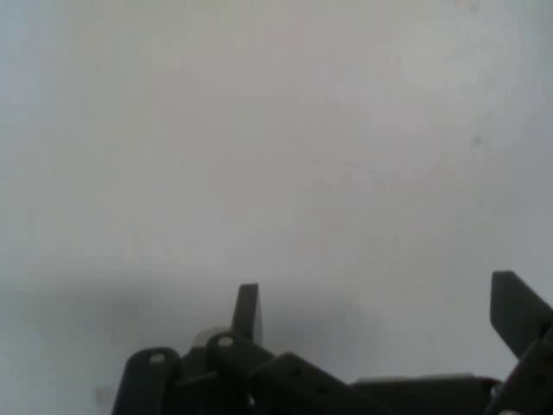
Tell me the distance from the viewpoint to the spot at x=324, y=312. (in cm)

Approx. 32.7 centimeters.

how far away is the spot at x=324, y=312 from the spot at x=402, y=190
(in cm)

Approx. 8.9 centimeters.

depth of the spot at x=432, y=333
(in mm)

Approx. 327 millimeters.

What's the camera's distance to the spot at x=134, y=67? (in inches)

Approx. 12.3 inches.

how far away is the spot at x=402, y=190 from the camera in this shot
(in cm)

Approx. 31.8 centimeters.

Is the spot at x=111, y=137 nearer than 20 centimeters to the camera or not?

No.

